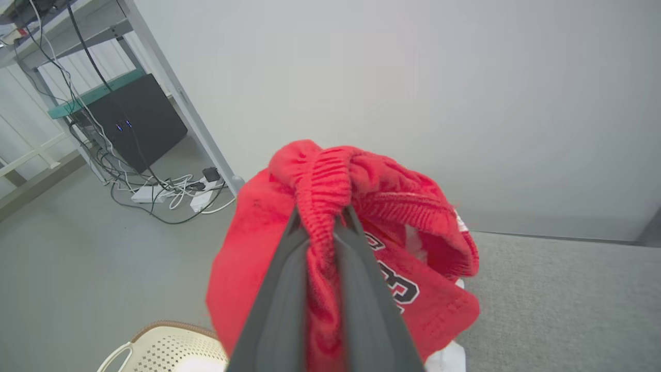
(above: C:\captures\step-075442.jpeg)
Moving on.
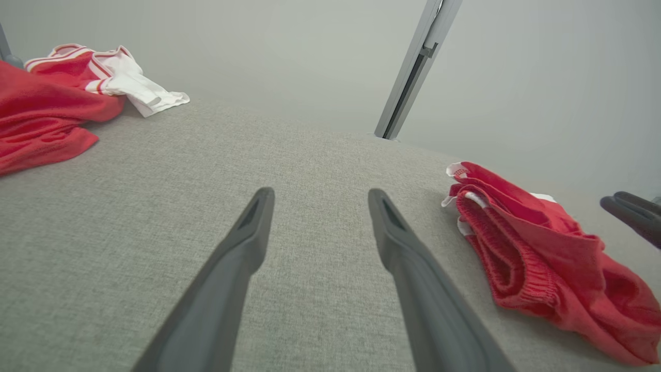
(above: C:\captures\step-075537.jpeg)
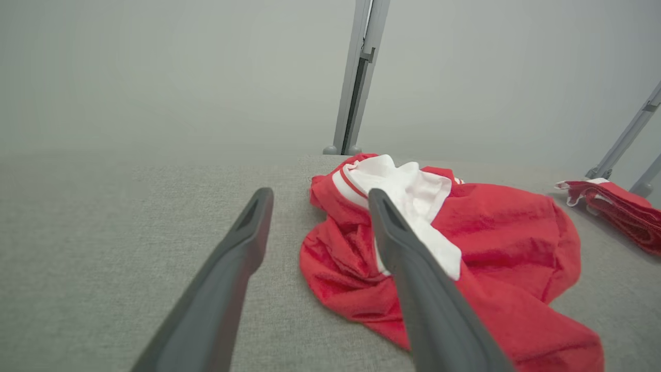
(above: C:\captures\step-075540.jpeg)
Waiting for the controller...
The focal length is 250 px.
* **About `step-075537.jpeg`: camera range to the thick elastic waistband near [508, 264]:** 197 mm.
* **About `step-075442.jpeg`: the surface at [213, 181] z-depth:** 1220 mm.
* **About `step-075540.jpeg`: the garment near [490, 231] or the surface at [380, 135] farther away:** The surface at [380, 135].
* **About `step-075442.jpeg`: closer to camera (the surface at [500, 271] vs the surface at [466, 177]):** The surface at [500, 271].
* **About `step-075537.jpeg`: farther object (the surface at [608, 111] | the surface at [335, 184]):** The surface at [608, 111].
